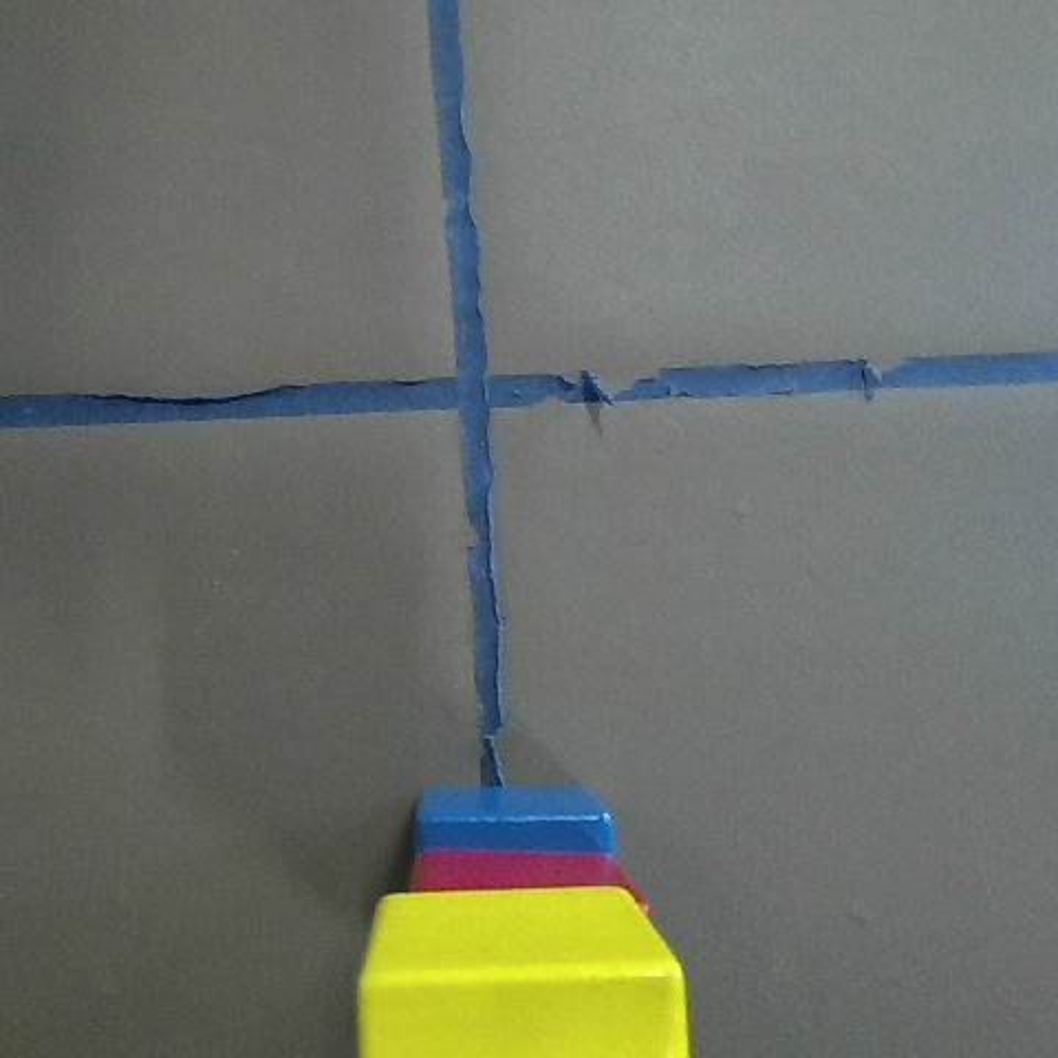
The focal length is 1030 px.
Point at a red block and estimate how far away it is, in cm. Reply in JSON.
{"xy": [441, 869], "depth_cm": 23.4}
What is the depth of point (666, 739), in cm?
31.0
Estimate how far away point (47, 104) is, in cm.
31.9
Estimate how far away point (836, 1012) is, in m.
0.305
